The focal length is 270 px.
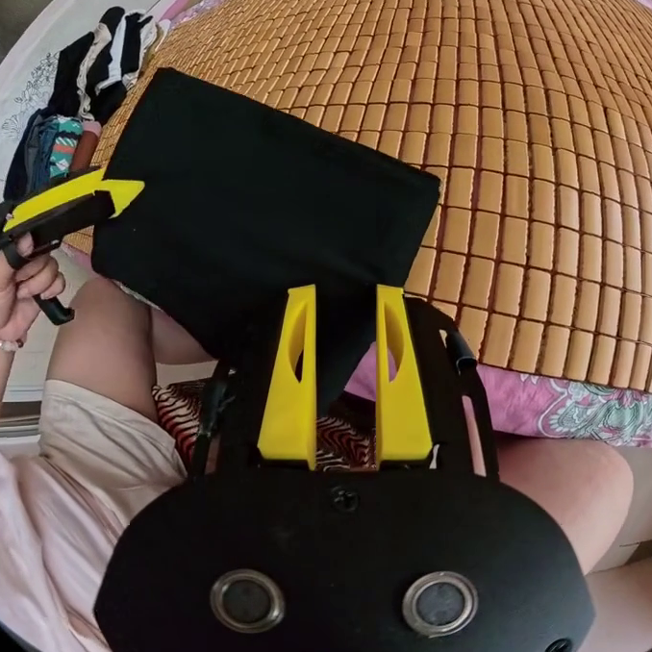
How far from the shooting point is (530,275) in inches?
6.48

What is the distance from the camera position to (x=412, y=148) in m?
0.192

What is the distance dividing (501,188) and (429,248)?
8.1 cm

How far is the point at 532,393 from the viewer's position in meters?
0.174

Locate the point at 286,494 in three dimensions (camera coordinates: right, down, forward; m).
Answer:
(-0.009, 0.035, 0.050)

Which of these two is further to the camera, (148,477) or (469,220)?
(148,477)

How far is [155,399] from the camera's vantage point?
1.186 ft

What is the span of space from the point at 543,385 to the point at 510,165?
7.20 inches

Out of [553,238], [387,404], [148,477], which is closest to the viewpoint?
[387,404]

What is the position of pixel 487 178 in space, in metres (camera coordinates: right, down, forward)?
(0.131, -0.117, 0.171)

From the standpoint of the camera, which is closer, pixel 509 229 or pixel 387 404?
pixel 387 404

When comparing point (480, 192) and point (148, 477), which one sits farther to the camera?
point (148, 477)

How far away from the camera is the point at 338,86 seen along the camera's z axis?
0.717 feet

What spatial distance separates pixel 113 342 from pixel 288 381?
459 mm

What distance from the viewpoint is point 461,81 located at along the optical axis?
171mm

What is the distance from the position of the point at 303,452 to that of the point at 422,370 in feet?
0.137

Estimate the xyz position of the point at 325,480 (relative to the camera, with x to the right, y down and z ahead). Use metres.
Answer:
(-0.001, 0.033, 0.052)

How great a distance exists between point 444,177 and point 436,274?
0.084 meters

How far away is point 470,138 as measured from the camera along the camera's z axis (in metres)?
0.173

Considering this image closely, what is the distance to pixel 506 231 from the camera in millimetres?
169

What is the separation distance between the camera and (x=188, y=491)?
51 millimetres

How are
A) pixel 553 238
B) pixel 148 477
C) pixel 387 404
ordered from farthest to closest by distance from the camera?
pixel 148 477 → pixel 553 238 → pixel 387 404

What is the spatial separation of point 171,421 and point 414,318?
14.58 inches
